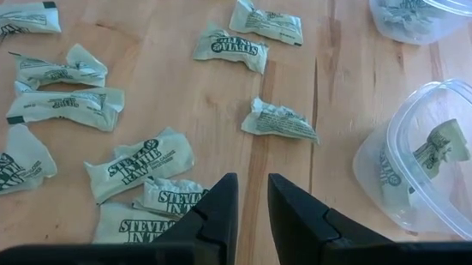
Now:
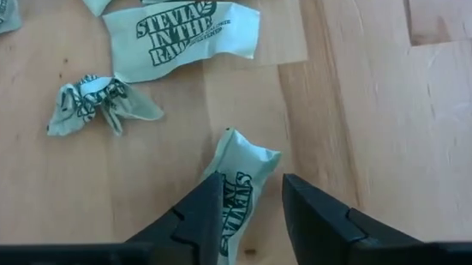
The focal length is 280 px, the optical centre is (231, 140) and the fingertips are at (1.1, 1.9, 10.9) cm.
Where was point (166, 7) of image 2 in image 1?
[149, 217]
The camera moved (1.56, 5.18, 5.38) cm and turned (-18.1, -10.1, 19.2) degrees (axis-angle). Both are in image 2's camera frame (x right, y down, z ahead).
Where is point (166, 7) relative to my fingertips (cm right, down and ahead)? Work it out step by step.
Same point in image 1: (149, 217)
Lens distortion: small
With the camera's turn undone = (149, 217) rotated by (18.1, 10.1, -19.2) degrees = (216, 140)
Disparity in y = 140 - 7 = 133 px
Pixels from centre = 140 - 140 = 0 px
Depth = (focal length * move down - pixels from centre * move ahead) / disparity = (280 * 5.18 - 0 * 5.38) / 133 = (1450.4 - 0) / 133 = 1450.4 / 133 = 10.9 cm
Right of the camera = (x - centre x) * depth / focal length = (166 - 231) * 10.9 / 280 = -2.5 cm
Down from the camera = (y - centre y) * depth / focal length = (7 - 140) * 10.9 / 280 = -5.2 cm
Offset = (right, down, depth) - fingertips = (-2.5, -5.2, 10.9) - (1.1, 1.9, 10.9) = (-3.6, -7.1, 0.0) cm
Between the fingers? no
